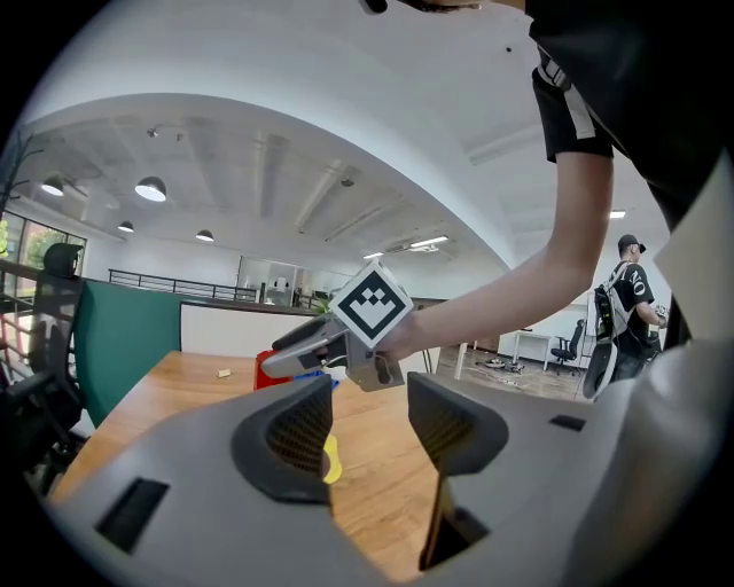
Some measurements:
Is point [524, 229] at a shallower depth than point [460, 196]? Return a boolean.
False
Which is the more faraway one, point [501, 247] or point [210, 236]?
Point [210, 236].
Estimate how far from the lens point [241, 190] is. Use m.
3.19 m.
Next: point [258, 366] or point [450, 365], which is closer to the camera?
Point [258, 366].
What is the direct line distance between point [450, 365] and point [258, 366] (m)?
3.47 m.
